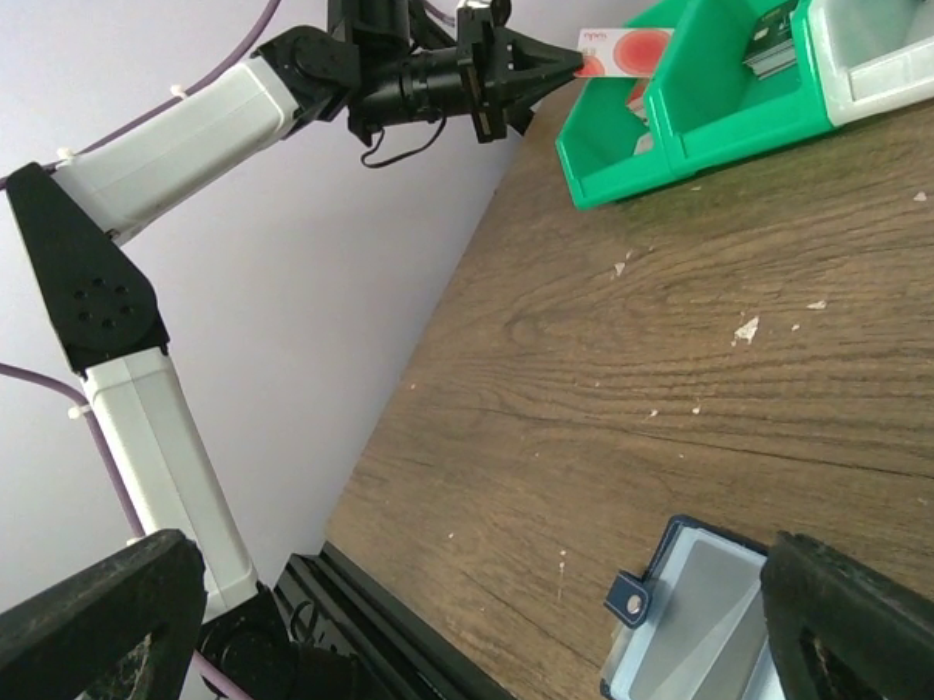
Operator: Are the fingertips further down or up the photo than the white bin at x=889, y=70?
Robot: down
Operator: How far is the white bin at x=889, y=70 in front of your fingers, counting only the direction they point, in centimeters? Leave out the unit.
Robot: 29.4
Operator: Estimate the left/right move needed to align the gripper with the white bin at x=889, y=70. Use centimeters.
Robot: right 22.3
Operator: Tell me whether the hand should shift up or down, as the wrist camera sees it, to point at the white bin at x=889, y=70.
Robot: up
